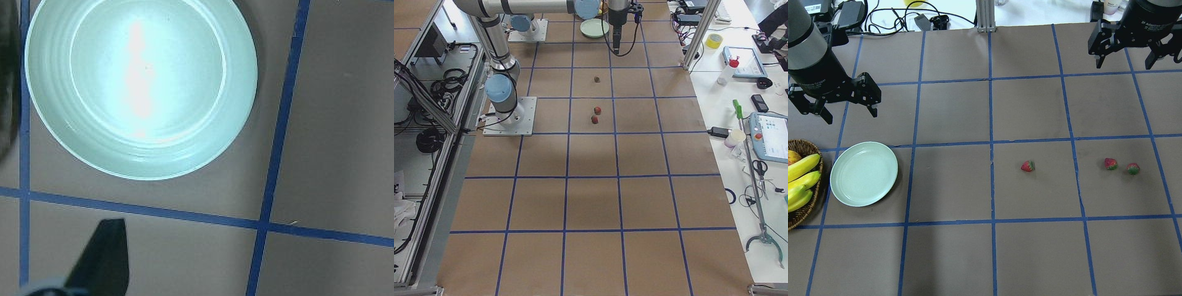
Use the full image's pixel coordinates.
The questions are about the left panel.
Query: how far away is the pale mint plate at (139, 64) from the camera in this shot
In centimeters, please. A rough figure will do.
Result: Around 42 cm.
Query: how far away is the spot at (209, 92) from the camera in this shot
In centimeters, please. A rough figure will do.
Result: Around 42 cm.
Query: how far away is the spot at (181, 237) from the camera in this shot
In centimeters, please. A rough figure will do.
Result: Around 49 cm.
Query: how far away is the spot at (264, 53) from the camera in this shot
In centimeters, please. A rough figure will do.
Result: Around 41 cm.
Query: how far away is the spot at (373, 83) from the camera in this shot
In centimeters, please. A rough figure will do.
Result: Around 41 cm.
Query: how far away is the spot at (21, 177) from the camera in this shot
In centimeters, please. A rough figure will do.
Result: Around 48 cm.
